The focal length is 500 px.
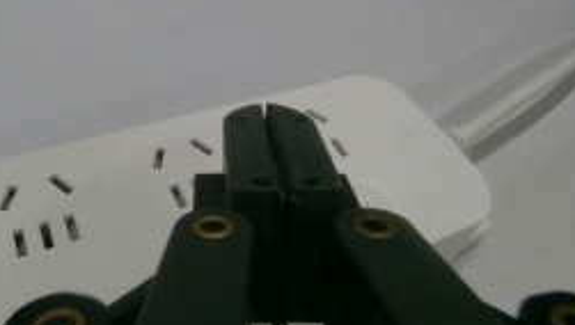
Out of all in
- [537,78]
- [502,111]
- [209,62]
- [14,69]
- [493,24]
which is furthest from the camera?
[493,24]

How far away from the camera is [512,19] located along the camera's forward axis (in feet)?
0.996

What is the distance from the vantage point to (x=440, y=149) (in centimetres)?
17.3

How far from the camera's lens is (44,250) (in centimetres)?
11.7

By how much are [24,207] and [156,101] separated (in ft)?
0.285

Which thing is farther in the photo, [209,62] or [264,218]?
[209,62]

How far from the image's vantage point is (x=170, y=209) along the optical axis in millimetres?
134

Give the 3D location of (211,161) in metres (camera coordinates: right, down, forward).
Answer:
(-0.023, 0.000, 0.148)

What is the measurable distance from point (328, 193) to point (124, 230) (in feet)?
0.220

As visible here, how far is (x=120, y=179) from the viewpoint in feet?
0.444

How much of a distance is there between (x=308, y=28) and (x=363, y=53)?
1.21 inches

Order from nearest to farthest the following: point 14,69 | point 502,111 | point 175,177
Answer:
point 175,177, point 14,69, point 502,111

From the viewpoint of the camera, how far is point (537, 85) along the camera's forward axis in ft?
0.856

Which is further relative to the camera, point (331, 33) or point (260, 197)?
point (331, 33)

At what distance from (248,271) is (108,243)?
70 millimetres

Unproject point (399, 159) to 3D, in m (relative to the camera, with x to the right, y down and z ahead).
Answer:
(0.035, -0.001, 0.166)

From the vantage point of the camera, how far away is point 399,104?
0.599 feet

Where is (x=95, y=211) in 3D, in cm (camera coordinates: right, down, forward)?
(-5.1, 1.3, 12.7)

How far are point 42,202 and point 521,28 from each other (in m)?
0.277

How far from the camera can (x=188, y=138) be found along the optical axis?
0.495 feet

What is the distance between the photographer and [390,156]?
0.166 m

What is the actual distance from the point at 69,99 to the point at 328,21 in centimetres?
14.1

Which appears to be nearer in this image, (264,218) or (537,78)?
(264,218)
